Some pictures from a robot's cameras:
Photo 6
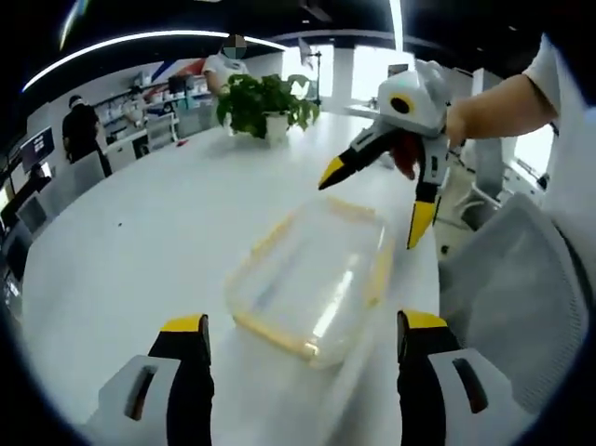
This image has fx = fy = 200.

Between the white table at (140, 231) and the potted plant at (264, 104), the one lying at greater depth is the potted plant.
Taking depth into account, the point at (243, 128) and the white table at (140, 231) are 20.7 inches apart.
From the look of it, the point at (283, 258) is 10.4 inches from the camera.
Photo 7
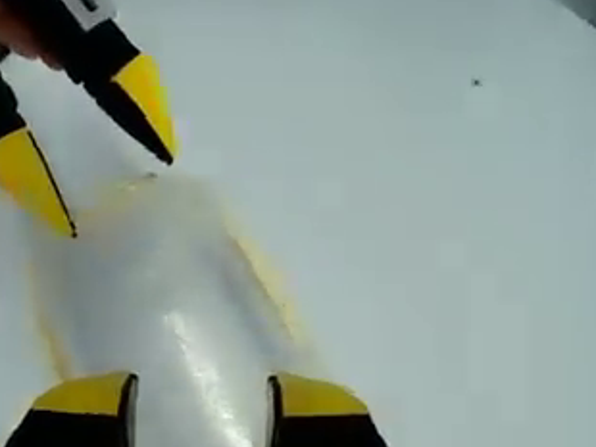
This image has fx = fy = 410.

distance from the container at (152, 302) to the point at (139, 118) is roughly 5.3 inches
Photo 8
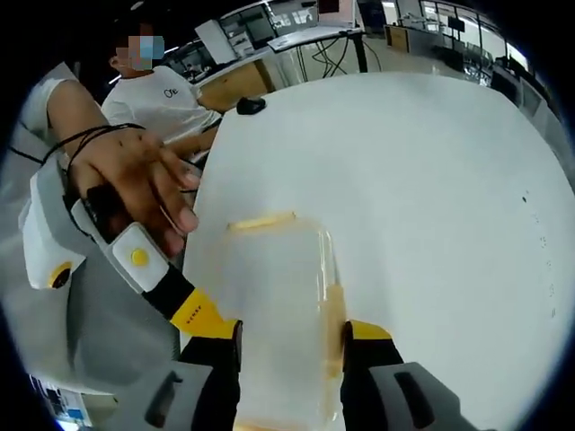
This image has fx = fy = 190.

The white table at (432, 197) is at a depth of 7.4 inches.
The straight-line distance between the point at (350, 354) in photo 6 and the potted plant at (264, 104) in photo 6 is 26.6 inches.
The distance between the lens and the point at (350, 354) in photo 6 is 6.3 inches.
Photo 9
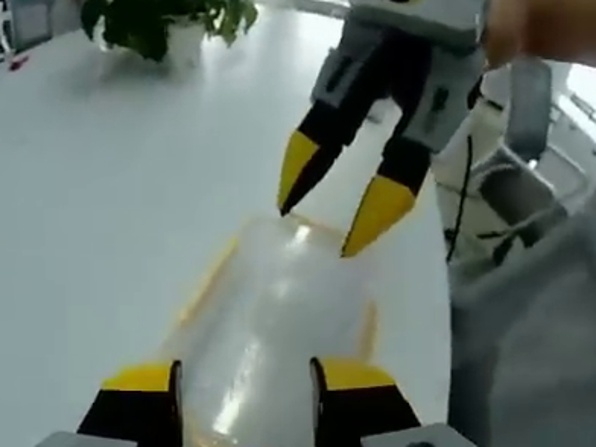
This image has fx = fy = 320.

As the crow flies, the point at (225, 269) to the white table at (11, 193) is 11.5 inches.
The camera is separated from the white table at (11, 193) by 10.9 inches.
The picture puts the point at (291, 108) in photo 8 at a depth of 14.5 inches.
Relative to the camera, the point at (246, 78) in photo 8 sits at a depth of 49.2 inches.
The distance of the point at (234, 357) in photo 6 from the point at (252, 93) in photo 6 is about 26.4 inches.
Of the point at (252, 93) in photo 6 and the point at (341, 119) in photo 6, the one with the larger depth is the point at (341, 119) in photo 6.
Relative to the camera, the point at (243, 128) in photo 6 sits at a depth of 25.6 inches.
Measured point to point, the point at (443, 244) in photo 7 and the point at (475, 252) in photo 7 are 1.2 inches apart.
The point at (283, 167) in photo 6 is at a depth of 20.3 inches.
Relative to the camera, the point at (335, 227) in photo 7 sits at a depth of 11.9 inches.
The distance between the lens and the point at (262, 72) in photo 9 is 26.2 inches.
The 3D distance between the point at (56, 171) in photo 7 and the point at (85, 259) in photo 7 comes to 3.9 inches.
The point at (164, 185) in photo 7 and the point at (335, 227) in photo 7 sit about 5.4 inches from each other.
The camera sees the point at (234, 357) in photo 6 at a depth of 6.0 inches.
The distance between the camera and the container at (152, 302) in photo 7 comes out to 9.9 inches.
